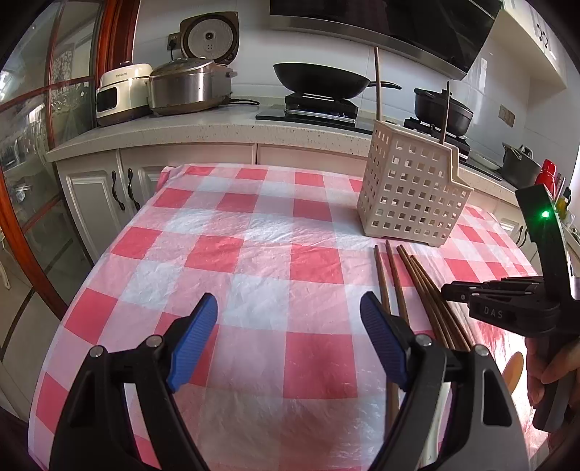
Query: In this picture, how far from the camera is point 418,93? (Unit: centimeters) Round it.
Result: I'd estimate 54 centimeters.
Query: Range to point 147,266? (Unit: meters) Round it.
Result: Close to 0.21 meters.
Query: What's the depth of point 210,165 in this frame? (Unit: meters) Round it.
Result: Looks like 0.45 meters.
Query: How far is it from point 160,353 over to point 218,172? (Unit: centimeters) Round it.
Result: Roughly 40 centimeters.
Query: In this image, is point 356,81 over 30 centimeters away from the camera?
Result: Yes.
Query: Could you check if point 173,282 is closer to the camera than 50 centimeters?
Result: Yes.
